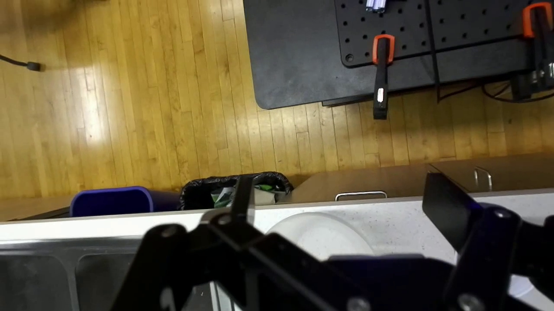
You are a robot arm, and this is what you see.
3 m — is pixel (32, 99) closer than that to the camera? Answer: yes
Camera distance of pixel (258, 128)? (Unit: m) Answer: 1.69
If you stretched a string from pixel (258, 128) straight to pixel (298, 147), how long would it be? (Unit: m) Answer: 0.24
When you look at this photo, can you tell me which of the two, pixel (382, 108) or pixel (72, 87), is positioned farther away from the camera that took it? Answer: pixel (72, 87)
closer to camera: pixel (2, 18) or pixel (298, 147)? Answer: pixel (298, 147)
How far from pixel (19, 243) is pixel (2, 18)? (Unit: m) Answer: 2.12
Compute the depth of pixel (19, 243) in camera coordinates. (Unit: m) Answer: 0.83
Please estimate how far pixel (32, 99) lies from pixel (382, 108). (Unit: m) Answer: 2.48
